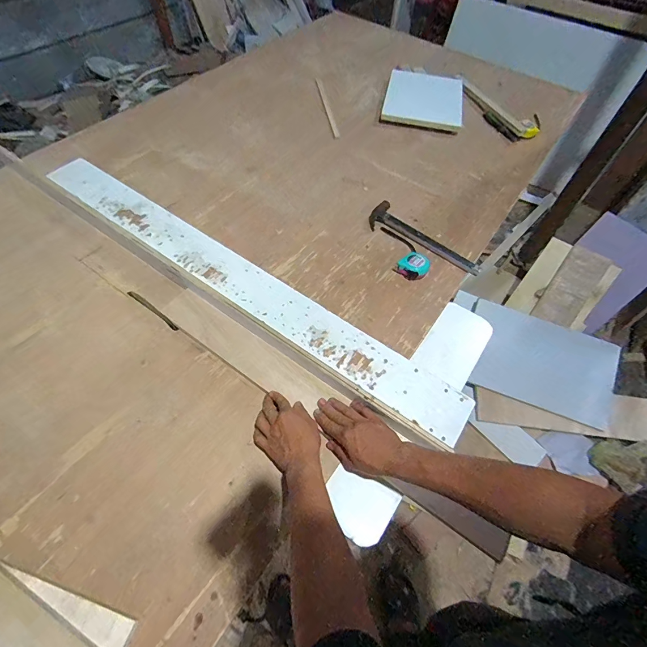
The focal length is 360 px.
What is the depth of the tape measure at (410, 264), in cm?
86.7
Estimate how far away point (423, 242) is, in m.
0.903
